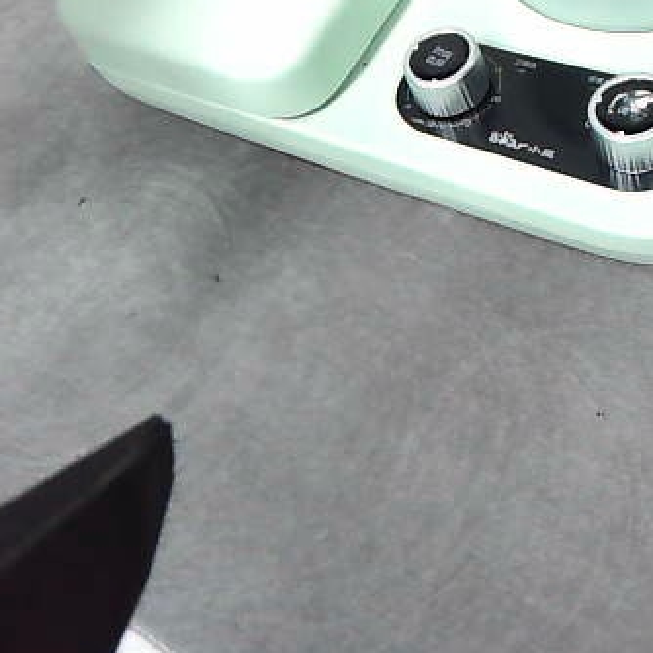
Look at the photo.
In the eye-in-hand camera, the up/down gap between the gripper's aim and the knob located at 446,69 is 0.4 centimeters up.
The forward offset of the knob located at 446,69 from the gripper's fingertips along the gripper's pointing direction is 25.7 centimeters.
